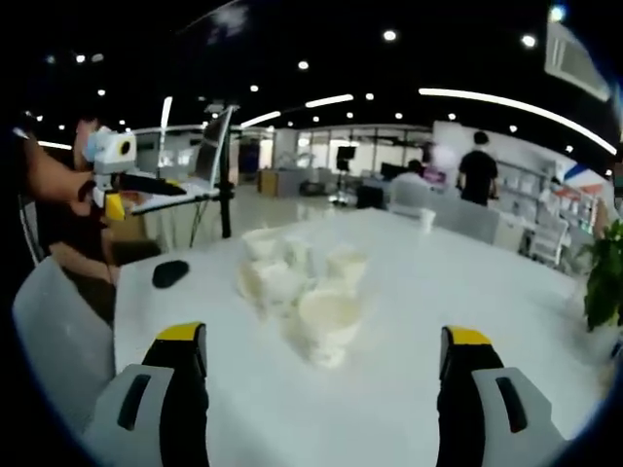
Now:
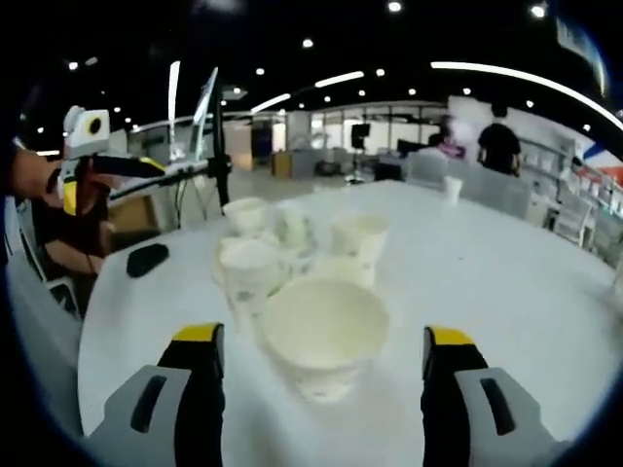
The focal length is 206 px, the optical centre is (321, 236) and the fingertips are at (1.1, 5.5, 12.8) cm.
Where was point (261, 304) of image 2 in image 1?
[285, 312]
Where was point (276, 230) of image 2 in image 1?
[286, 257]
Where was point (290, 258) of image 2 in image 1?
[302, 279]
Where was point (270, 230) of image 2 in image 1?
[281, 257]
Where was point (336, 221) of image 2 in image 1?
[331, 255]
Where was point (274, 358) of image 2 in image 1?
[292, 347]
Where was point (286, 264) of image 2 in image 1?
[300, 283]
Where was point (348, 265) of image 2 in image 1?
[340, 284]
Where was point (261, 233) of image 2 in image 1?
[275, 259]
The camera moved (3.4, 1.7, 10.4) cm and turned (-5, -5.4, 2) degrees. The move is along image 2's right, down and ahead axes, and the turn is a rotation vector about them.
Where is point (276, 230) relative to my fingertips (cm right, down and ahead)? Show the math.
Match in image 1: (286, 257)
Lens distortion: small
Corrected for the turn = (286, 257) rotated by (5, 5.4, -2) degrees = (306, 240)
Shift in x = 306 - 276 = 30 px
Pixels from centre = 306 - 321 = -15 px
Depth = (focal length * move right - pixels from centre * move ahead) / shift = (206 * 3.4 - (-15) * 10.4) / 30 = (700.4 - (-156)) / 30 = 856.4 / 30 = 28.5 cm
Right of the camera = (x - centre x) * depth / focal length = (276 - 321) * 28.5 / 206 = -6.2 cm
Down from the camera = (y - centre y) * depth / focal length = (230 - 236) * 28.5 / 206 = -0.8 cm
From the fingertips = (right, down, depth) - fingertips = (-6.2, -0.8, 28.5) - (1.1, 5.5, 12.8) = (-7.3, -6.3, 15.7) cm
Between the fingers? no
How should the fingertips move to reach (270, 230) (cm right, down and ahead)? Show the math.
Match in image 1: (281, 257)
Lens distortion: small
Corrected for the turn = (281, 257) rotated by (5, 5.4, -2) degrees = (301, 240)
Shift in x = 301 - 270 = 31 px
Pixels from centre = 301 - 321 = -20 px
Depth = (focal length * move right - pixels from centre * move ahead) / shift = (206 * 3.4 - (-20) * 10.4) / 31 = (700.4 - (-208)) / 31 = 908.4 / 31 = 29.3 cm
Right of the camera ≈ -7.4 cm
Down from the camera ≈ -0.9 cm
From the fingertips = (right, down, depth) - fingertips = (-7.4, -0.9, 29.3) - (1.1, 5.5, 12.8) = (-8.5, -6.4, 16.5) cm
Between the fingers? no
